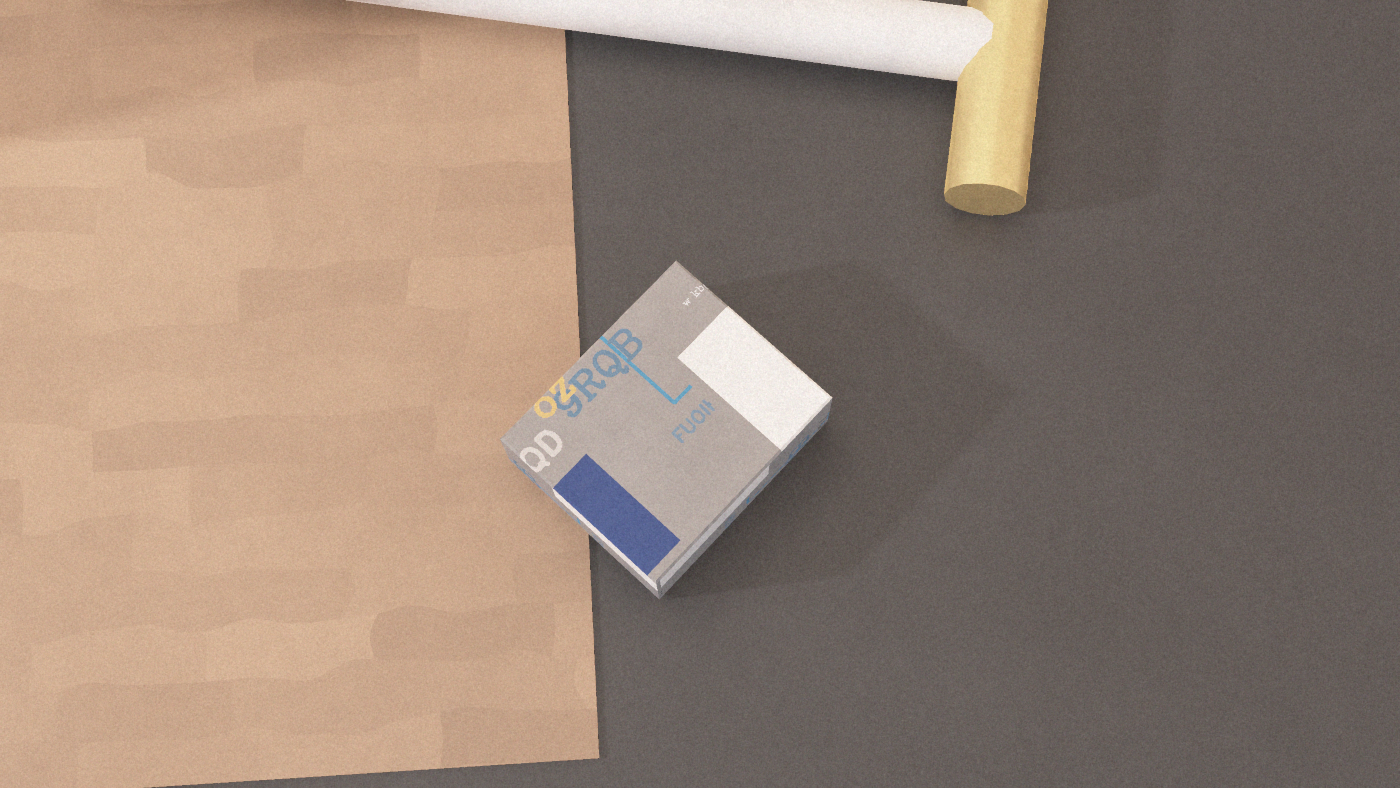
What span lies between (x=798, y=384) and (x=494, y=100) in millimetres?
153

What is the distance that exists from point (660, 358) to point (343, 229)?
125mm

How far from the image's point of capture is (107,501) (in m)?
0.60

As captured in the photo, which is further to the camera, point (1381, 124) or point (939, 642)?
point (1381, 124)

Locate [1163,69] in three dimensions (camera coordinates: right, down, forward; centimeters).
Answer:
(16.0, -11.2, 63.4)

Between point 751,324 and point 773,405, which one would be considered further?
point 751,324

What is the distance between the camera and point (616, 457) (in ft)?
1.86

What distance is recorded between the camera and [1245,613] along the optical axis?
0.58m

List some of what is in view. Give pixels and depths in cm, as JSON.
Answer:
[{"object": "box", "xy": [667, 428], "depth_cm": 56.9}]

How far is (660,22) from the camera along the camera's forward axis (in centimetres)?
61.8

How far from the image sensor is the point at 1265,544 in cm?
58.9

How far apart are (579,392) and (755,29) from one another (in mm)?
140

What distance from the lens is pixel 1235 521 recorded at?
59.1 centimetres

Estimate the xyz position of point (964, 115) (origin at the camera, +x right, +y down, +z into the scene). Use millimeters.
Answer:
(87, -92, 606)

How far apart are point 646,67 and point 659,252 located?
68 millimetres

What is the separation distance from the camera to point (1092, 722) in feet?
1.89

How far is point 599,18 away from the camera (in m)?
0.62
